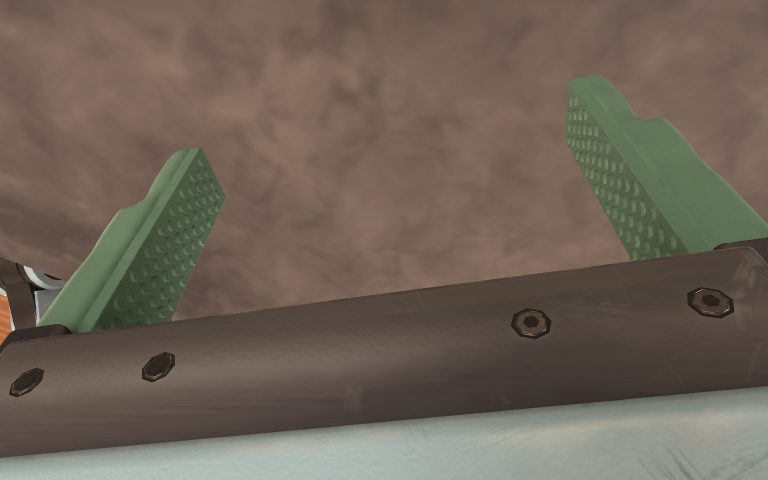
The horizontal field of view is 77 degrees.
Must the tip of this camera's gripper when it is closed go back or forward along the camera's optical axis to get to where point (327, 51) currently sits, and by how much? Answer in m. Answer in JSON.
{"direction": "forward", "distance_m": 0.091}

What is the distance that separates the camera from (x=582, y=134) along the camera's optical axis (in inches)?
5.03

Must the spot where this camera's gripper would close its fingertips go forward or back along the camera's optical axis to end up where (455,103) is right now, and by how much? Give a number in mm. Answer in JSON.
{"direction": "forward", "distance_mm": 109}

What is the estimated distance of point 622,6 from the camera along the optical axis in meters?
0.23

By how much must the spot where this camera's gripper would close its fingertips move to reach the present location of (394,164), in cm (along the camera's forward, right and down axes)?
(13.4, 0.7, -1.4)

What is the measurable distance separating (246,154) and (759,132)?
0.949 feet

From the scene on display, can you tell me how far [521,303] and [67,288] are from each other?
98mm

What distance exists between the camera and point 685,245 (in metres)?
0.08

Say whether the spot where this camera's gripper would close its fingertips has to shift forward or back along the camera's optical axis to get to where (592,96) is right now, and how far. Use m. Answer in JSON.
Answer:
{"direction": "back", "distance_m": 0.024}

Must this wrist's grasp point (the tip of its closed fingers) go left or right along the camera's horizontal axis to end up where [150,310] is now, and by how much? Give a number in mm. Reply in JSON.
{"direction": "left", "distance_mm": 55}

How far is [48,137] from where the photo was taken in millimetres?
275

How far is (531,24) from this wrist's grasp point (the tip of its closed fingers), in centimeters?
13.1

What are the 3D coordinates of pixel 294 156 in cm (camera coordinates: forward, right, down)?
(28.1, -5.2, -4.9)

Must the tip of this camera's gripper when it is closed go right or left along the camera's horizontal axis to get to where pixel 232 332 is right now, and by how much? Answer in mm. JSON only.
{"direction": "left", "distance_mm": 21}

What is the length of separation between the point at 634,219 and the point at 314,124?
199 millimetres

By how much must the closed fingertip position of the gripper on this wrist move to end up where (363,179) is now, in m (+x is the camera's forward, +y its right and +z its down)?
(0.141, -0.012, -0.007)

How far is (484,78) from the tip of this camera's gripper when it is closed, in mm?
125

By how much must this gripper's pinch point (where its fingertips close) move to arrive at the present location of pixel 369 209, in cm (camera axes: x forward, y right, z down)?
(15.6, -0.8, 1.1)

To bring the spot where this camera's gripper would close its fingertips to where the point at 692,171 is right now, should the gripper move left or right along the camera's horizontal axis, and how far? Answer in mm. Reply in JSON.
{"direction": "right", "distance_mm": 61}

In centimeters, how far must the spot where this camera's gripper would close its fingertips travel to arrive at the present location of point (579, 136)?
5.7
